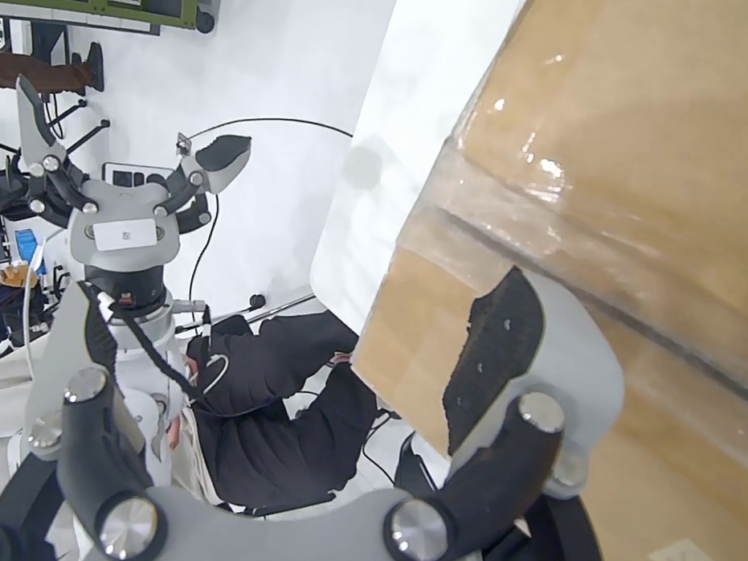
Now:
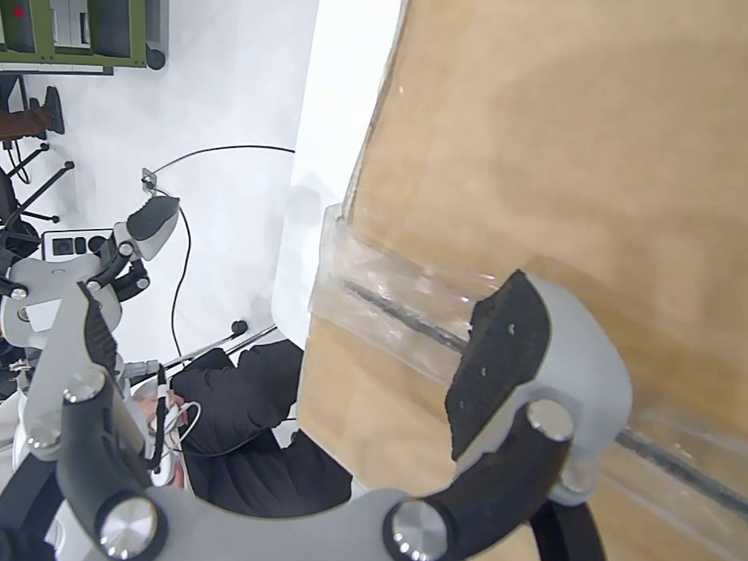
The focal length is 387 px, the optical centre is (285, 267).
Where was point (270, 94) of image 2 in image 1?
[317, 68]
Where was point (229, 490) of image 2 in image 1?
[237, 454]
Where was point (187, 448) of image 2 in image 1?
[198, 408]
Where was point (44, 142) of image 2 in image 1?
[82, 98]
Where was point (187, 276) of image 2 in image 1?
[210, 246]
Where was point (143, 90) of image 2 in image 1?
[188, 53]
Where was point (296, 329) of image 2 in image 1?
[334, 296]
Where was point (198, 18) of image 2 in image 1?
out of view
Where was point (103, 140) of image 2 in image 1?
[141, 101]
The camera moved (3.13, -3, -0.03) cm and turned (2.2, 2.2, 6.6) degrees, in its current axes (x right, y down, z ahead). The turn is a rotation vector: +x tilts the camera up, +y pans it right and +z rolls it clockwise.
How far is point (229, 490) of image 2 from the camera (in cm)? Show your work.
In image 1: (237, 454)
Lens distortion: small
Without the rotation = (237, 454) rotated by (-2.2, -2.2, -6.6) degrees = (244, 479)
Parallax in x = 244 − 229 = 15 px
Pixels from centre = 244 − 285 = -41 px
Depth = (focal length × move right − pixels from centre × move ahead) ÷ parallax = (387 × 3.13 − (-41) × (-0.03)) ÷ 15 = (1211.31 − 1.23) ÷ 15 = 1210.08 ÷ 15 = 80.7 cm
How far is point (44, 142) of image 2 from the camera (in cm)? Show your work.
In image 1: (82, 98)
Lens distortion: small
Without the rotation = (82, 98) rotated by (-2.2, -2.2, -6.6) degrees = (48, 137)
Parallax in y = 137 − 142 = -5 px, too small to triangulate
Depth ≈ 263.5 cm
